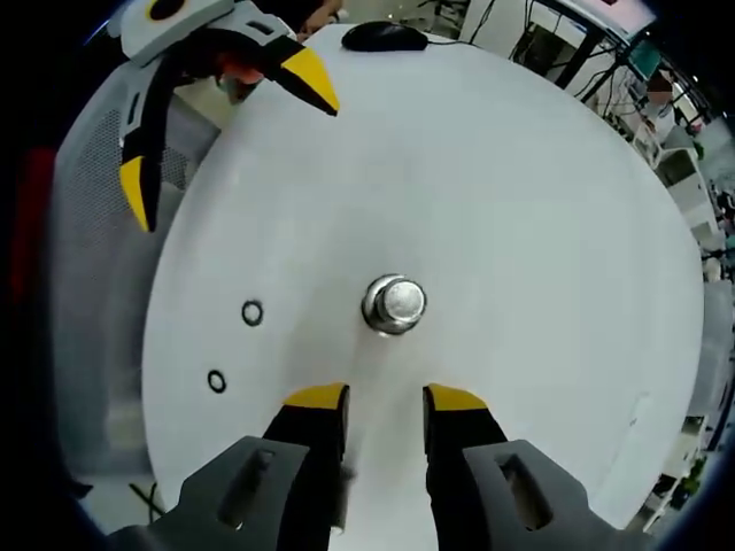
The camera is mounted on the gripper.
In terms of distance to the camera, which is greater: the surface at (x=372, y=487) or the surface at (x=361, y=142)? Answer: The surface at (x=361, y=142) lies farther out.
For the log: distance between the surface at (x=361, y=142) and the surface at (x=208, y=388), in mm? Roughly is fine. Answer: Straight line: 232 mm.
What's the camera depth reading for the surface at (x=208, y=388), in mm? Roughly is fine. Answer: That's 145 mm.
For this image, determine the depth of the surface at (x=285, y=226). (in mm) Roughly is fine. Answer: Around 164 mm.
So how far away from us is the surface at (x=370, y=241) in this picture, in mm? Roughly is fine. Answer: That's 163 mm.
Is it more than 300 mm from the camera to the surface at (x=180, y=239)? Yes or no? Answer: no
